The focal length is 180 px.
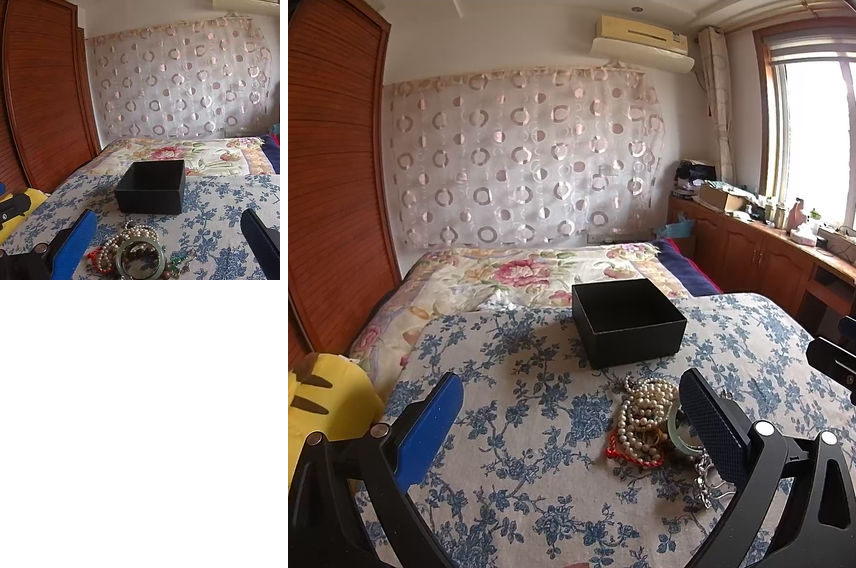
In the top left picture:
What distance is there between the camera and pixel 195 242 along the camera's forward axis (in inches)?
9.16

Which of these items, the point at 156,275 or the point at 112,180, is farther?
the point at 112,180

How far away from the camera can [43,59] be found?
100.0 cm

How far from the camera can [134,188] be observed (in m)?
0.410

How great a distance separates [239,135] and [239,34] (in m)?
1.286

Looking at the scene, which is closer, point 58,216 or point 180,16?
point 58,216

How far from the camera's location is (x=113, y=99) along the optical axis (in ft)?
7.761

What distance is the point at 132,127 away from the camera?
2407mm

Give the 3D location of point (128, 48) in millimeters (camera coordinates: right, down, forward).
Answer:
(-195, -1200, 2090)

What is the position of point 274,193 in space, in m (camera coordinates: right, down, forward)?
(0.282, 0.108, 0.280)

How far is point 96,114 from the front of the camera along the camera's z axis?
98.79 inches

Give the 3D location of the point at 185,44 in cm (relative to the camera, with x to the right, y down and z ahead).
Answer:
(49.0, -117.0, 186.9)

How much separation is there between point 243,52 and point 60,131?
2071 millimetres

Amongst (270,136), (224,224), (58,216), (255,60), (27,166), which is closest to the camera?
(224,224)

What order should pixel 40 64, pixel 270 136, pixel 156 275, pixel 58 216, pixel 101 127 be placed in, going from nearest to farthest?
pixel 156 275, pixel 58 216, pixel 40 64, pixel 270 136, pixel 101 127

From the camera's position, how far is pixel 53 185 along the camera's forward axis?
1.068m

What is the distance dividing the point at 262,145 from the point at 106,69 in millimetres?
2054

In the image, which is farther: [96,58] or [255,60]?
[96,58]

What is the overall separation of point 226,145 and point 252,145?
216 mm

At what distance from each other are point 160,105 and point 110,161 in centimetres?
120.6

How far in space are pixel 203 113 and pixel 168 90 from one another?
1.671 ft

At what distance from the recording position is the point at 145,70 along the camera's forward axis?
2.119 meters

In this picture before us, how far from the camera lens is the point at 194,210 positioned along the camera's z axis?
0.306 m
